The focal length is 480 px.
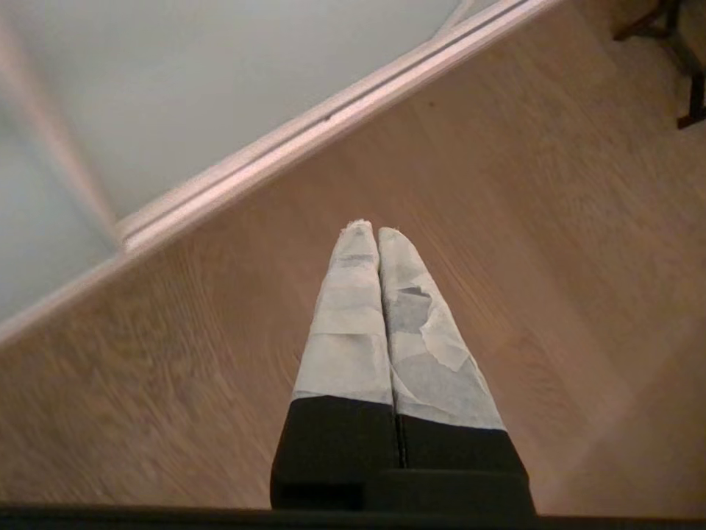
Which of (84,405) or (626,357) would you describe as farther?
(626,357)

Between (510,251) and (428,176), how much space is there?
26.1 cm

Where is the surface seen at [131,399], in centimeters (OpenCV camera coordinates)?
(-36.1, 21.9, 75.3)

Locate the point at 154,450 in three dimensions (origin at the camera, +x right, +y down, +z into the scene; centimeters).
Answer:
(-32.2, 30.1, 75.1)

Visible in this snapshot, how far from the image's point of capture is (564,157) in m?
1.241

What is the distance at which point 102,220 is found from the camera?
557 millimetres

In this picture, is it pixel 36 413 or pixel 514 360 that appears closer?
pixel 36 413

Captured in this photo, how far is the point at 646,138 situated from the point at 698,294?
0.451m

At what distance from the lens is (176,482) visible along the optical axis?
753 millimetres

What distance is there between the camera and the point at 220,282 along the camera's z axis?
84.8cm

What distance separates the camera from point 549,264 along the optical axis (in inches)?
45.40

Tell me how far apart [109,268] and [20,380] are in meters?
0.218

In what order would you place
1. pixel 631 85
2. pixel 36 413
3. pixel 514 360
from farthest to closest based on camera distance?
pixel 631 85 → pixel 514 360 → pixel 36 413

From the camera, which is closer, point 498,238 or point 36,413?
point 36,413

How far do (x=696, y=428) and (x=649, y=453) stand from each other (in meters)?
0.177

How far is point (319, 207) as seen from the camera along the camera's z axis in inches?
37.46

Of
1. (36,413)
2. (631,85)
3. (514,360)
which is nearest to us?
(36,413)

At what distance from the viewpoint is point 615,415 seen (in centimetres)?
113.1

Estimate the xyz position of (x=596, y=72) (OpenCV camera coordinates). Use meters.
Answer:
(0.683, -0.540, 1.358)

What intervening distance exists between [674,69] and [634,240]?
2.018ft

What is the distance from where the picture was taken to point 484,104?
1.179 meters

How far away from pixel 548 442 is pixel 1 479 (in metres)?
1.017

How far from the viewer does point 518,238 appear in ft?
3.721
